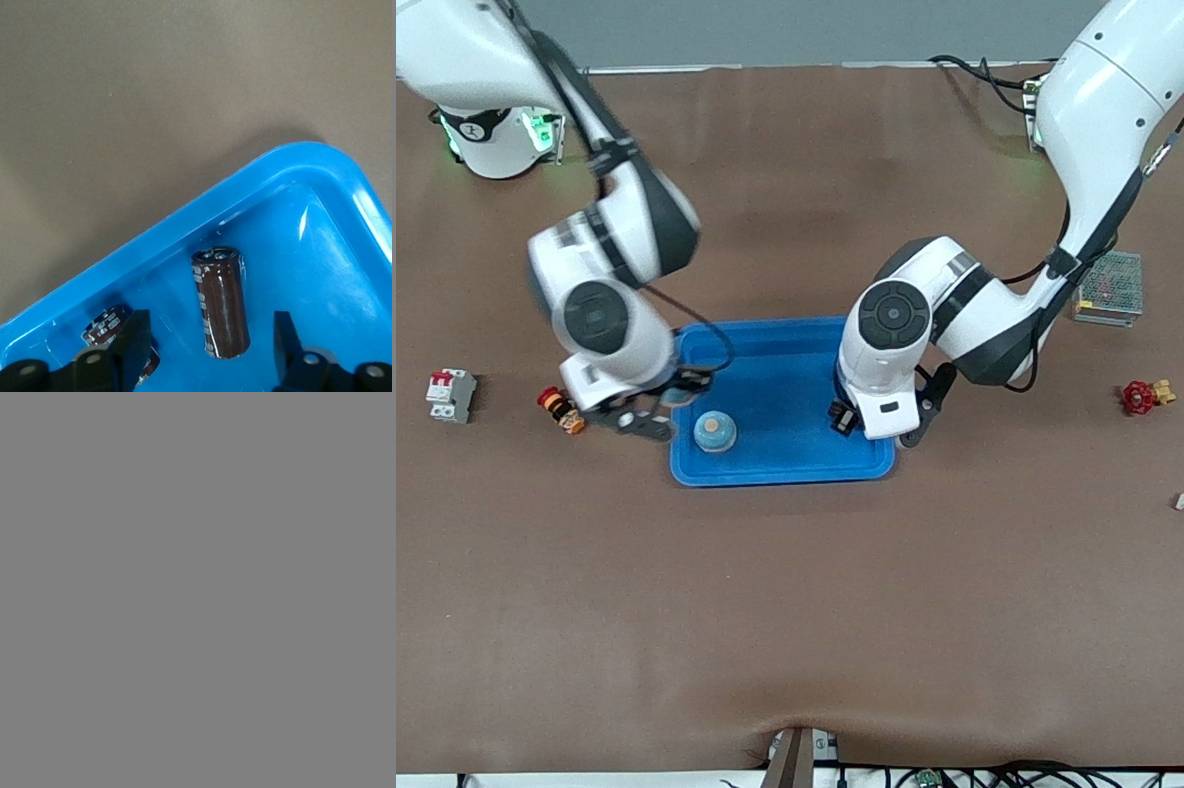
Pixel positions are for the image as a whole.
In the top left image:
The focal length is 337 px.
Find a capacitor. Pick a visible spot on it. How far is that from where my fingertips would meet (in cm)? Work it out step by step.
Where the fingertips would meet: at (211, 338), depth ≈ 16.4 cm
Capacitor: at (221, 301), depth ≈ 18.9 cm
Ahead = object depth − fingertip depth = 18.9 − 16.4 = 2.5 cm
Right of the fingertips ≈ 0.5 cm
Down from the fingertips ≈ -1.1 cm
Total distance = √(ahead² + right² + down²) = √(2.5² + 0.5² + (-1.1)²) = 2.8 cm
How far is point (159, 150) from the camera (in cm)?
20.5
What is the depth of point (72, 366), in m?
0.112
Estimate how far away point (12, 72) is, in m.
0.201
